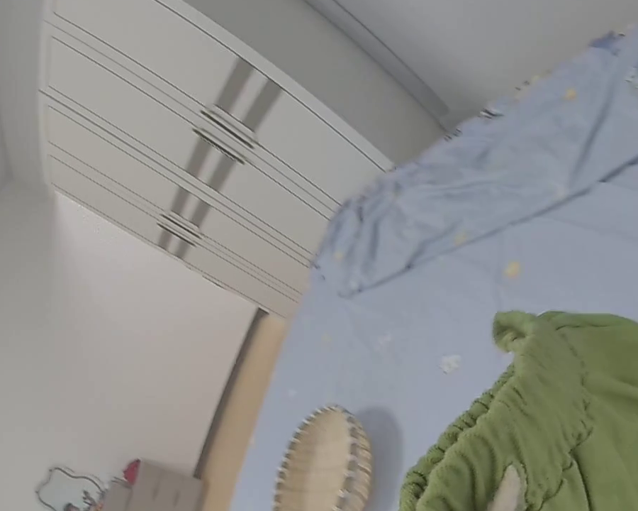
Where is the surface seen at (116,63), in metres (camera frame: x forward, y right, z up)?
(1.368, -0.803, 0.769)

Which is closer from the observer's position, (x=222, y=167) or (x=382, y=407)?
(x=382, y=407)

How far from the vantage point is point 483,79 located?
1.45 meters

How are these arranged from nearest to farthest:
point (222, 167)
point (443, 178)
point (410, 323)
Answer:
point (410, 323)
point (443, 178)
point (222, 167)

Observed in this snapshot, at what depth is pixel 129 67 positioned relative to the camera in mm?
1371

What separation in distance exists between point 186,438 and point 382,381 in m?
2.90

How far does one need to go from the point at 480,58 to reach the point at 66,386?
10.963 ft

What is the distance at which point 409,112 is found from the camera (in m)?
1.56

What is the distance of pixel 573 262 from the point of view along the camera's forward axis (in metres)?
0.46

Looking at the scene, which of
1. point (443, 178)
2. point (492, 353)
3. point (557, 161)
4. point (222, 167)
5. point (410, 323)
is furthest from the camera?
point (222, 167)

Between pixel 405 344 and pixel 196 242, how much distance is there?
1741 mm

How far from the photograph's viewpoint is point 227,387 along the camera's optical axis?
10.961 ft

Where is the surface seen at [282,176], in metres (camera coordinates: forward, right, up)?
(1.584, -0.155, 0.329)

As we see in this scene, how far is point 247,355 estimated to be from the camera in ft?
11.72

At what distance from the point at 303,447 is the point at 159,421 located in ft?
8.93

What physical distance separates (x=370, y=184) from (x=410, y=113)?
45.8 centimetres

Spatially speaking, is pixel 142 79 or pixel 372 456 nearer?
pixel 372 456

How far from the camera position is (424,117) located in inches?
63.45

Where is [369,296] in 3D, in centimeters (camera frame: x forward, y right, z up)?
(95.9, 13.1, -10.4)

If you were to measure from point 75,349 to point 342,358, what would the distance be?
2587mm

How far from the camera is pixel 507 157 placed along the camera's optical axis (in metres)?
0.69

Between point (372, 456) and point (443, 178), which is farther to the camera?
point (443, 178)

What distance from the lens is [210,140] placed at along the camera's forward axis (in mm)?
1550
